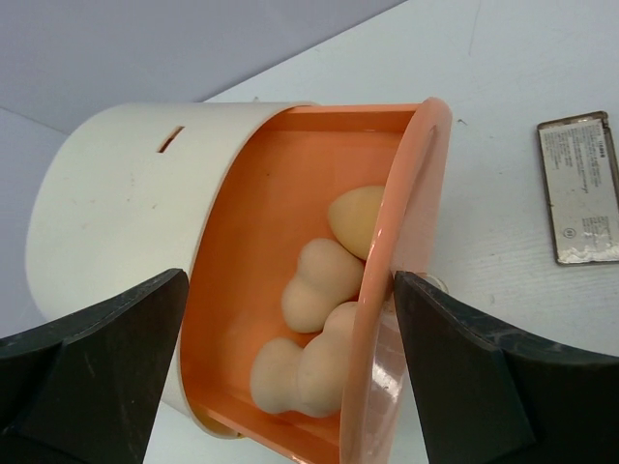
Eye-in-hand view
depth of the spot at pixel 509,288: 13.2 inches
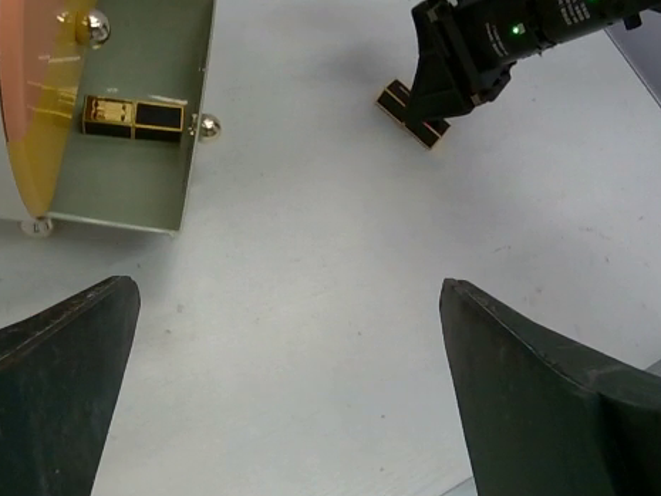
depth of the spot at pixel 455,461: 17.4 inches
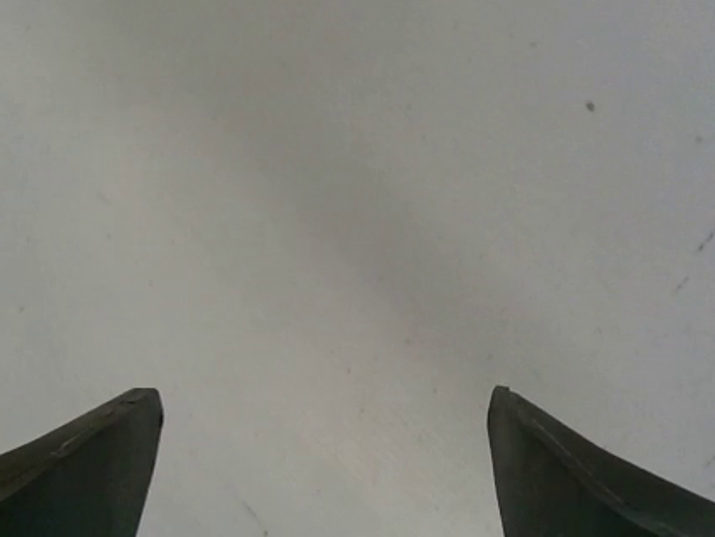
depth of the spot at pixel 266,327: 14.8 inches
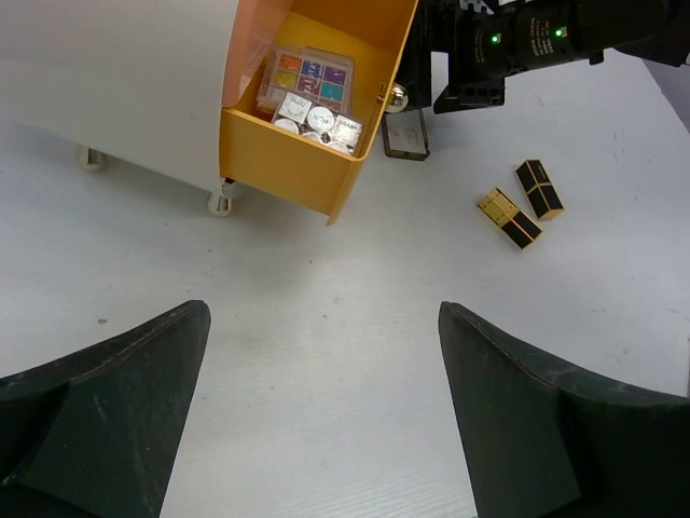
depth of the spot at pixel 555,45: 13.1 inches
